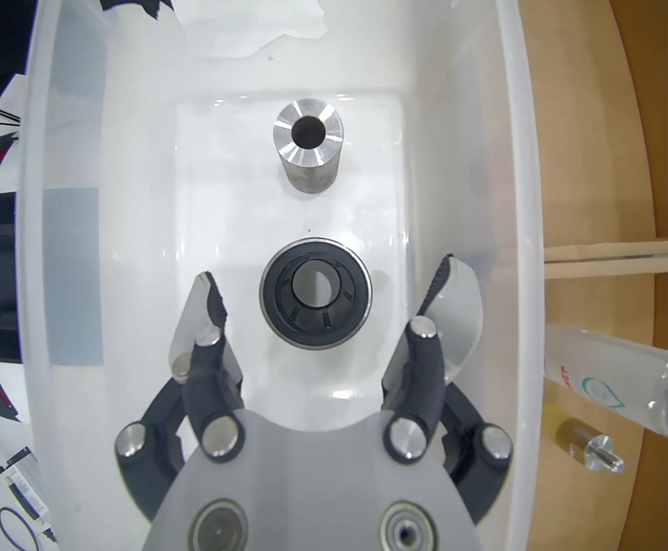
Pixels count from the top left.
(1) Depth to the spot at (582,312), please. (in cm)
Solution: 17.8
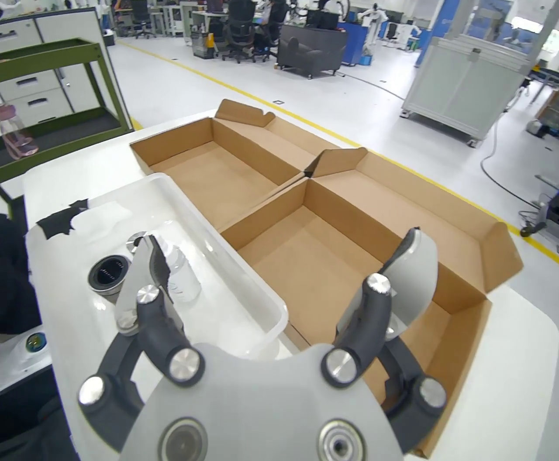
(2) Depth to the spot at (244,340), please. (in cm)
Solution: 27.5
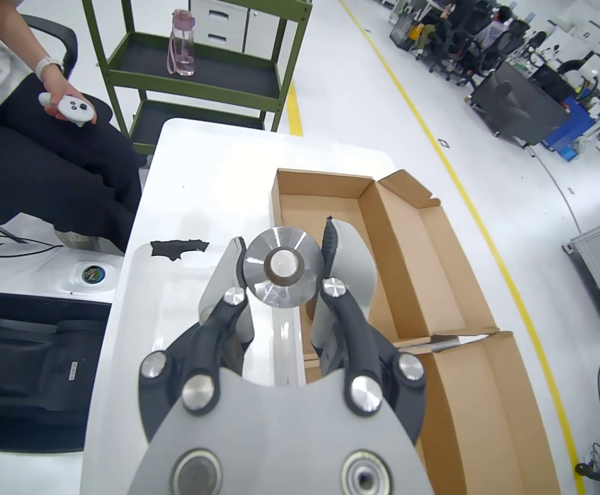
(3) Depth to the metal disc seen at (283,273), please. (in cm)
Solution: 11.3
